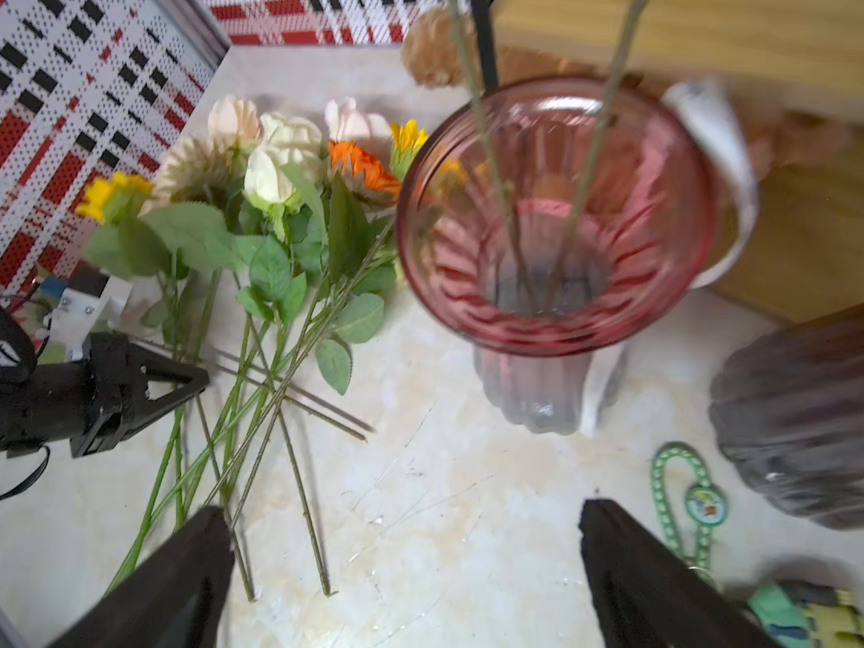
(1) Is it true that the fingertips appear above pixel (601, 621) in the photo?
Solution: Yes.
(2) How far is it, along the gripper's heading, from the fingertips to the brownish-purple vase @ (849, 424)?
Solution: 6.8 cm ahead.
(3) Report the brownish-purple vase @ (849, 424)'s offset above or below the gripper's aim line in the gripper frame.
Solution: You'd move 2.9 cm down.
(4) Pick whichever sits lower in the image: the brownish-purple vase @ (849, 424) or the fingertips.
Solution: The fingertips are lower in the image.
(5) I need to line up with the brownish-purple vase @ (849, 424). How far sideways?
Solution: Something like 18.4 cm right.
